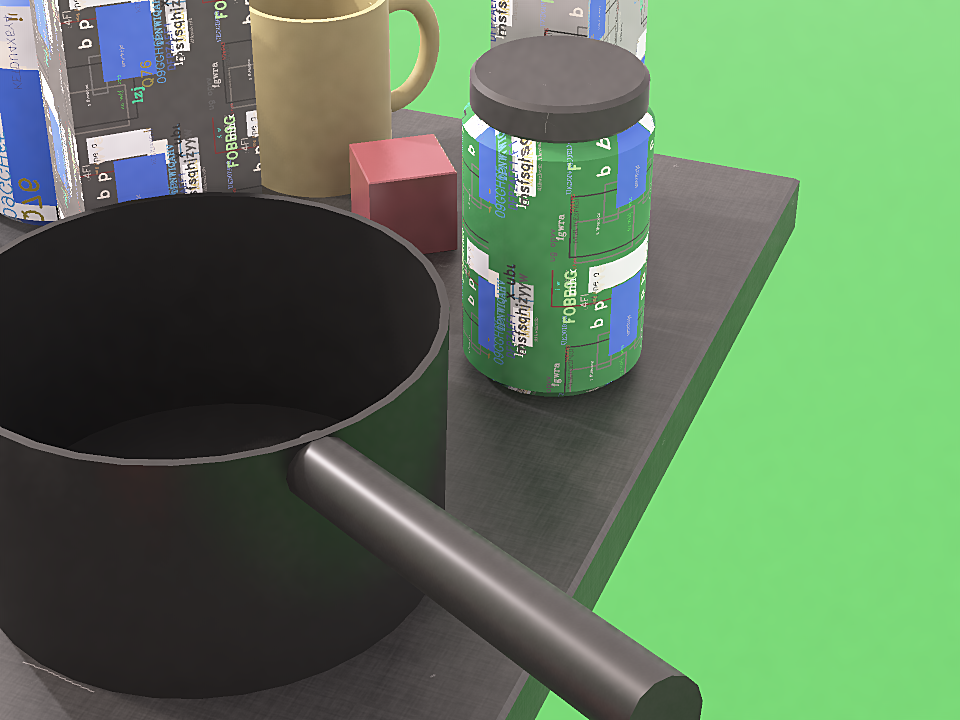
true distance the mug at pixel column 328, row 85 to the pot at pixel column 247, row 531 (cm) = 34.0
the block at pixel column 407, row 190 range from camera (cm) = 81.0
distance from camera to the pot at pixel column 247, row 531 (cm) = 55.6
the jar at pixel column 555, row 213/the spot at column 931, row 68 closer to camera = jar at pixel column 555, row 213
